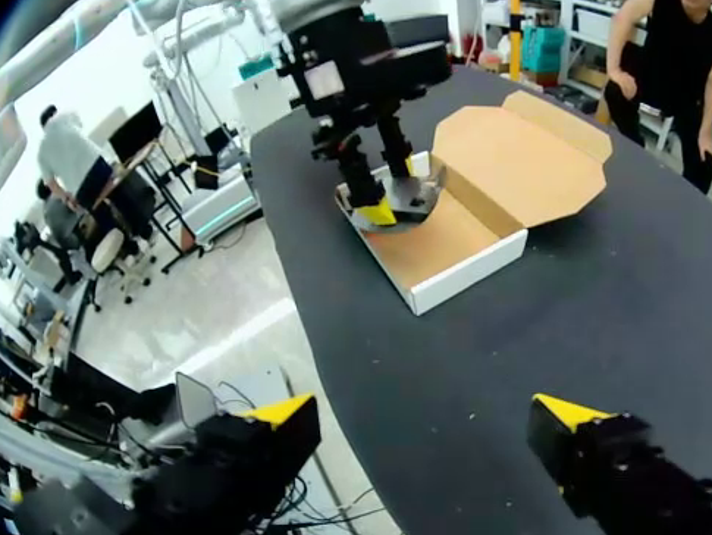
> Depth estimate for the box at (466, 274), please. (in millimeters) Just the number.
288
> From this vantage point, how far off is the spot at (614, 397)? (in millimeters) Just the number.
186
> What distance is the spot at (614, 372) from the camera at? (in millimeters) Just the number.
199
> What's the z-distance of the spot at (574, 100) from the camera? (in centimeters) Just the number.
181.0
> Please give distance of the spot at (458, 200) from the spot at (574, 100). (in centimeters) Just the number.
253.8
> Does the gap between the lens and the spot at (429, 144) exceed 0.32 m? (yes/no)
yes
